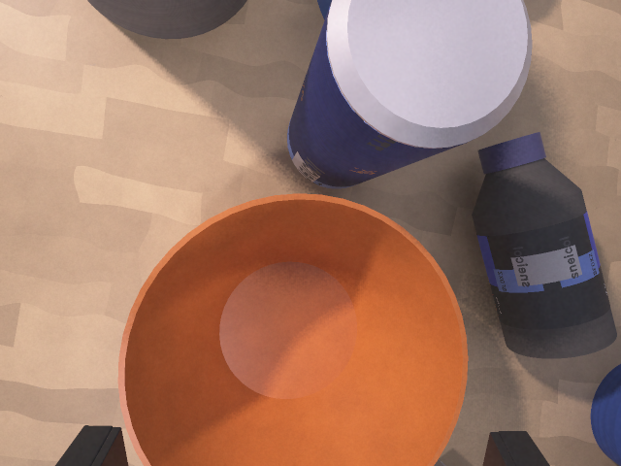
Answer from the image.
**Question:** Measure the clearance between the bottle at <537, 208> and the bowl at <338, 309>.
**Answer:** 1.8 inches

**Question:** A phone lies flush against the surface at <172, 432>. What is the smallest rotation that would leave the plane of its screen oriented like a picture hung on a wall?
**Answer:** 23°

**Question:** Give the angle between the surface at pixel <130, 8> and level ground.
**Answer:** 88°

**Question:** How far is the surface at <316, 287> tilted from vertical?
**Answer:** 90°

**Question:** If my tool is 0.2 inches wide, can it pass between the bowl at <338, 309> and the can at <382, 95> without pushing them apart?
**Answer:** yes

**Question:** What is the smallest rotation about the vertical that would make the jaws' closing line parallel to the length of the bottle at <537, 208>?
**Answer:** 73°

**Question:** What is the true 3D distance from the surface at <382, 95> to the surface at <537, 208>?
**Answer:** 5.2 inches

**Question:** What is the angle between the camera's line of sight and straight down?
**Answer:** 8°

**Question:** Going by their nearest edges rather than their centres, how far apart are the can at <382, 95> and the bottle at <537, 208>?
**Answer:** 1.8 inches

